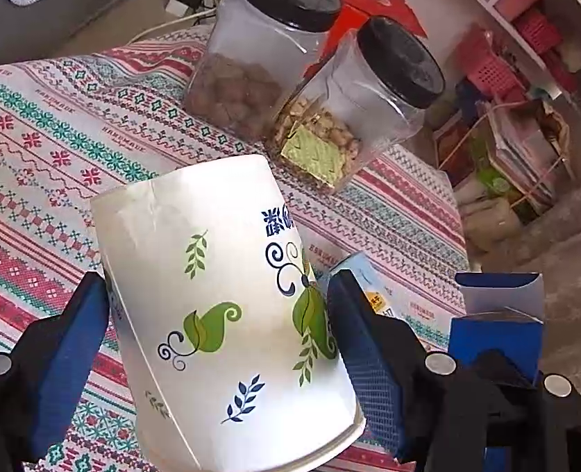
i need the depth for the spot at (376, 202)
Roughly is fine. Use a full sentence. In camera coordinates, the spot at (376, 202) has a depth of 0.49 meters.
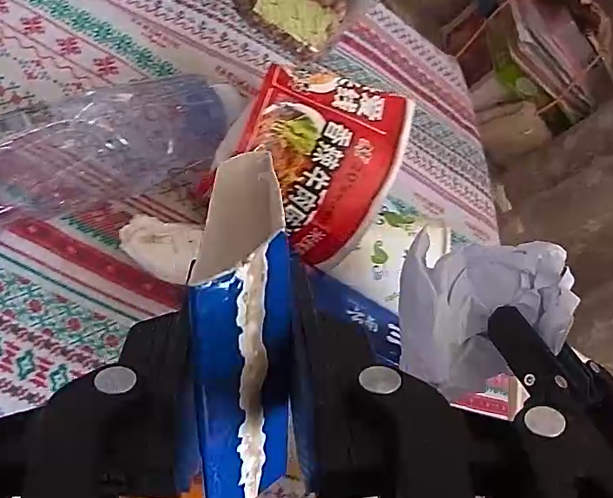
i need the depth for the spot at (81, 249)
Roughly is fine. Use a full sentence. In camera coordinates, the spot at (81, 249) has a depth of 0.27 meters.
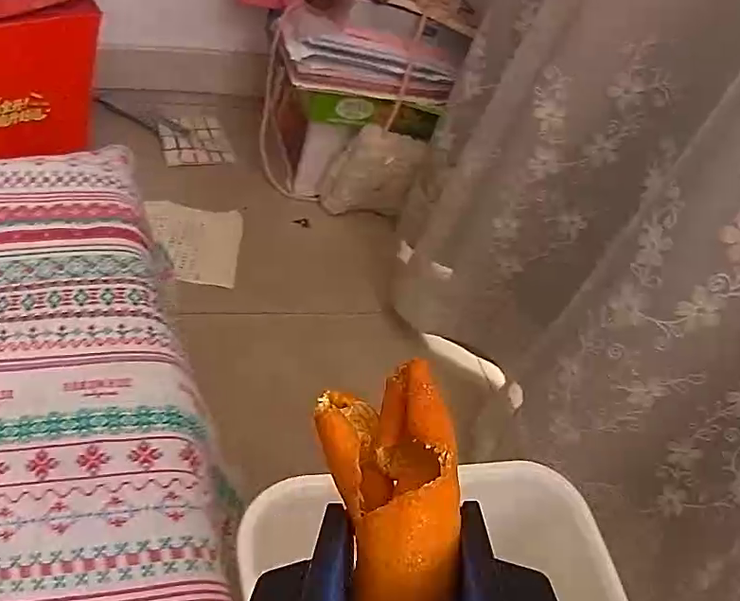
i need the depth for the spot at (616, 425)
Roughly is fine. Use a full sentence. In camera coordinates, the spot at (616, 425) has a depth of 0.49 meters.
